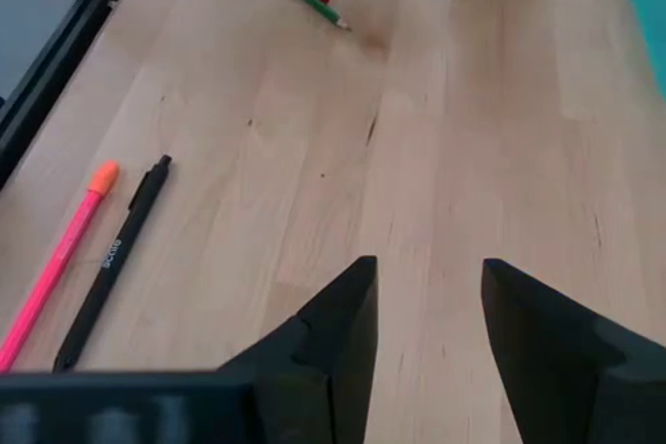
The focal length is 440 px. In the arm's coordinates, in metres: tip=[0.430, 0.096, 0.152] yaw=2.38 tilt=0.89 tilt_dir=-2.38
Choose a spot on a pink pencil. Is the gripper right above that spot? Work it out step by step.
Pink pencil: pixel (106, 174)
Going straight down, the gripper lands at: (386, 379)
Error right in the picture ≈ -0.186 m
Error up in the picture ≈ 0.121 m
Picture right, in the arm's axes = (cos(yaw), sin(yaw)) = (cos(2.38), sin(2.38)) = (-0.724, 0.690)
Picture up, in the arm's axes = (-sin(yaw), cos(yaw)) = (-0.690, -0.724)
Move = error right × picture right + error up × picture up = -0.186 × (-0.724, 0.690) + 0.121 × (-0.690, -0.724) = (0.051, -0.216) m
Target = tip + move = (0.430, 0.096) + (0.051, -0.216) = (0.481, -0.120) m
Distance to move = √(0.051² + (-0.216)²) = 0.222 m
Lined up (within 0.02 m)? 0.222 ≥ 0.02, so no
